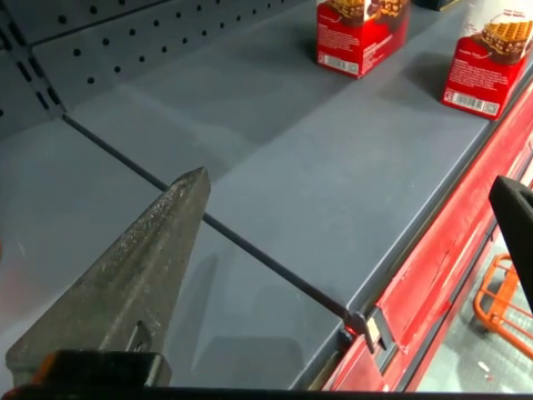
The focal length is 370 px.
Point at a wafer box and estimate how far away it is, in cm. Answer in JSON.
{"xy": [502, 27], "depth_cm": 25.6}
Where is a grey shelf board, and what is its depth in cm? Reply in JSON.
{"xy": [334, 153], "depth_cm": 24.8}
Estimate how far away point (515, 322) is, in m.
1.091
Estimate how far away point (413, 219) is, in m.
0.223
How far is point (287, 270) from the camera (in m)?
0.191
